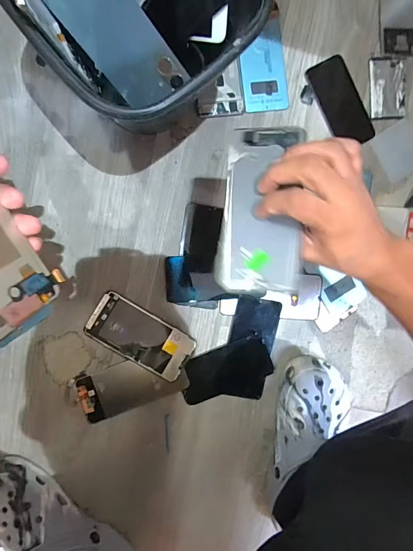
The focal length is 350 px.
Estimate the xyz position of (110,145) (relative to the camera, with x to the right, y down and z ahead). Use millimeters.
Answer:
(-140, -189, 513)

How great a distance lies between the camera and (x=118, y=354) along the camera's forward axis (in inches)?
20.49

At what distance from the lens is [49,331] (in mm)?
504

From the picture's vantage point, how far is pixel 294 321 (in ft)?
1.844

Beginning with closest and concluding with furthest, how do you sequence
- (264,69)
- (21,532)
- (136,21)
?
1. (136,21)
2. (21,532)
3. (264,69)

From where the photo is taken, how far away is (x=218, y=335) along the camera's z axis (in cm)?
54.6

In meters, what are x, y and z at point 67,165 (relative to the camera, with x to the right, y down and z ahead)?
(-0.198, -0.157, 0.504)

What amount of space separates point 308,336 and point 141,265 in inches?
11.34

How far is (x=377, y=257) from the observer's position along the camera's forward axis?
1.053ft

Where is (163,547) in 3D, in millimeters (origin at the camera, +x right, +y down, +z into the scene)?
(-67, 426, 553)

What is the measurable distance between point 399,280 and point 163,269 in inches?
12.62

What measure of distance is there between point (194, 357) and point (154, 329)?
0.074 m

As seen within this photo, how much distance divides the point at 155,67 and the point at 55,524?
584mm

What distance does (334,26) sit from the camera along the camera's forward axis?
555 millimetres

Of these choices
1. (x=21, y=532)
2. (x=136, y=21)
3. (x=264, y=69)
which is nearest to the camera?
(x=136, y=21)

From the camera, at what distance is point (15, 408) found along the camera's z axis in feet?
1.653

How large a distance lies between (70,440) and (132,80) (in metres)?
0.492

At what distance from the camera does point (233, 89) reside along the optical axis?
1.743ft

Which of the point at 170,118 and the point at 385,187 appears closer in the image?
the point at 170,118

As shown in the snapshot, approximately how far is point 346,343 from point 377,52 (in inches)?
18.44

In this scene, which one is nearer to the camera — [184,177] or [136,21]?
[136,21]

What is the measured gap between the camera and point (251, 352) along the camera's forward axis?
54.0cm

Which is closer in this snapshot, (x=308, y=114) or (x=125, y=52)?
(x=125, y=52)
